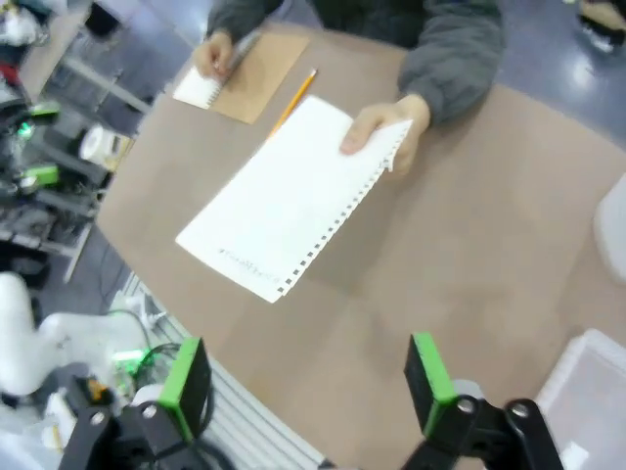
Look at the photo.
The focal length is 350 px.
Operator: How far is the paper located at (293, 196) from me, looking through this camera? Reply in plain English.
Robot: Measured from the camera, the paper located at (293, 196) is 12 in away.
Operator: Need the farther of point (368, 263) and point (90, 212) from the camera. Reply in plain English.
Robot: When point (368, 263) and point (90, 212) are compared by camera distance, the farther is point (90, 212).
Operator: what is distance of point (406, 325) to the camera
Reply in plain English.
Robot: Measured from the camera, point (406, 325) is 17 in away.
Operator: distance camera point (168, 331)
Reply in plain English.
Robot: The distance from the camera to point (168, 331) comes out to 30 in.
